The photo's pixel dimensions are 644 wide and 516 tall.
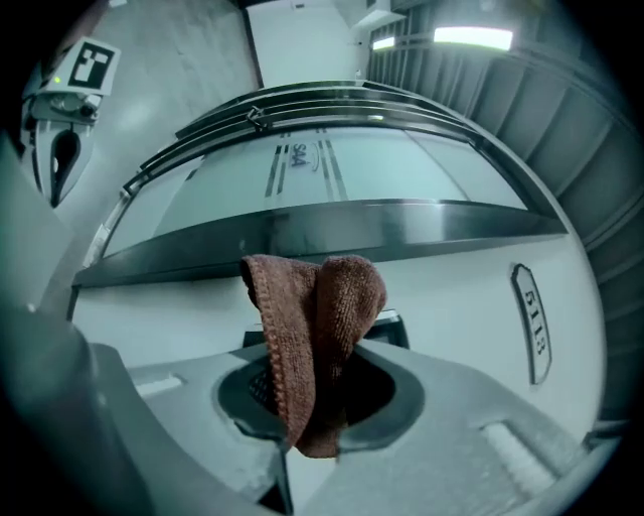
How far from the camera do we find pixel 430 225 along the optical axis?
21.8cm

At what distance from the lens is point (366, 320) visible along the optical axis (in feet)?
0.252

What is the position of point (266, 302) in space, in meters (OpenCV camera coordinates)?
(-0.027, 0.022, 0.068)

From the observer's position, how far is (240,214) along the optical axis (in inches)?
14.40

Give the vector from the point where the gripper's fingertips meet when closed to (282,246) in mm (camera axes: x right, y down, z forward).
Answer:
(-49, -66, 96)

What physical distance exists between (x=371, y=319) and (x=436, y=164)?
70.8 centimetres

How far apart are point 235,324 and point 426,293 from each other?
284 millimetres

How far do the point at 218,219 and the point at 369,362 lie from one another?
1.499 ft

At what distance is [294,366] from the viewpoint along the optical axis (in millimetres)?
62

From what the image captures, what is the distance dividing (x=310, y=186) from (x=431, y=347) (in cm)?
44.0

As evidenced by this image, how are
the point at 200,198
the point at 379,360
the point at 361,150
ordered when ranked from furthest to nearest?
1. the point at 361,150
2. the point at 200,198
3. the point at 379,360

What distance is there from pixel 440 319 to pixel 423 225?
0.150 m

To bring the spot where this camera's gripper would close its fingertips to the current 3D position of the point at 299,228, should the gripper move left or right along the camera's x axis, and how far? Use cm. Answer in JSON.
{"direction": "left", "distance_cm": 2.8}

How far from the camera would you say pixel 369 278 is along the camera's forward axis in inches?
3.16

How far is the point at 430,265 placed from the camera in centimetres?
22.6

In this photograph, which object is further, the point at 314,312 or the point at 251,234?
the point at 251,234

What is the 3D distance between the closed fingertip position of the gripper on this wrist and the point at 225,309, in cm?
16.5

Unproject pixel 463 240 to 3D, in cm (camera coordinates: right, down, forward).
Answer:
(24.0, -2.7, 20.6)

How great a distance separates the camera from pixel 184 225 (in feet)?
1.199

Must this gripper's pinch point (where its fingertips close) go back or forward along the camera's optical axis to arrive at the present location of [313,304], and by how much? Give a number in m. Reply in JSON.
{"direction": "back", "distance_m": 0.025}

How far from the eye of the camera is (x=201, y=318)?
7.35 inches

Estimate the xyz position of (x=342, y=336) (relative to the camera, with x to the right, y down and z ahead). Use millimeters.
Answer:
(10, 40, 71)

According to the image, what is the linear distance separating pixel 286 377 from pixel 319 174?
0.482 meters

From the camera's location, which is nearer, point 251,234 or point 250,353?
point 250,353

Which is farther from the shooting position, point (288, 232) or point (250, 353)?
point (288, 232)

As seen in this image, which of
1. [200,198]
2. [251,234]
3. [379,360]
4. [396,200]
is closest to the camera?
[379,360]

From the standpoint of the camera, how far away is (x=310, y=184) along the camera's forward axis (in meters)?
0.408
